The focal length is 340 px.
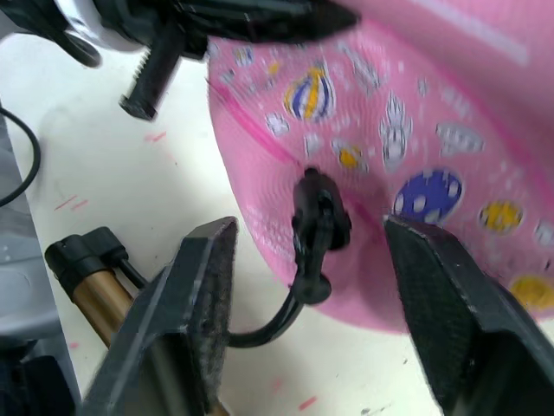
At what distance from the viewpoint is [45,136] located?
1.085 ft

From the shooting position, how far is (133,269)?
249 millimetres

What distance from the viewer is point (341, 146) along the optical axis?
0.137 meters

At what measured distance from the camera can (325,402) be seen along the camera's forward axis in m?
0.195

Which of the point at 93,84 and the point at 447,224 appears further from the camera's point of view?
the point at 93,84

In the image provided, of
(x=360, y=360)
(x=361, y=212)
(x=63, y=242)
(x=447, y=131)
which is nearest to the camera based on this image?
(x=447, y=131)

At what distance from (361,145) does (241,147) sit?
5.7cm

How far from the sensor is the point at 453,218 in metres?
0.104

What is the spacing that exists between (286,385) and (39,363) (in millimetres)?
309

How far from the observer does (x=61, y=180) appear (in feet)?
1.005

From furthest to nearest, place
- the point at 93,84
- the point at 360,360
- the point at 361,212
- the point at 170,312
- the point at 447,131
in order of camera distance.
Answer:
the point at 93,84
the point at 360,360
the point at 361,212
the point at 447,131
the point at 170,312

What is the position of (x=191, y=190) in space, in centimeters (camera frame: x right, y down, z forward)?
(-6.6, -1.1, 26.4)

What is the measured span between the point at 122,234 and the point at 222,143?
15.0cm

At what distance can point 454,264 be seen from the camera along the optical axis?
0.068 meters

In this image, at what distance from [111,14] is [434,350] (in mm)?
162

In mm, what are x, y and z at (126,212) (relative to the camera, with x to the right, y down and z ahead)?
(-122, 7, 274)

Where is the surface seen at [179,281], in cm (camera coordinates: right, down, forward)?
(-1.9, 1.5, 6.7)

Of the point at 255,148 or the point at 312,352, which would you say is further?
the point at 312,352

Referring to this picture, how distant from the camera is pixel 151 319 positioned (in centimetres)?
6.0

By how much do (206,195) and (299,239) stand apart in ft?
0.542

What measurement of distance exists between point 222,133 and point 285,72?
0.138ft

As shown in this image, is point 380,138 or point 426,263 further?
point 380,138

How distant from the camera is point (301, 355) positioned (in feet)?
0.673
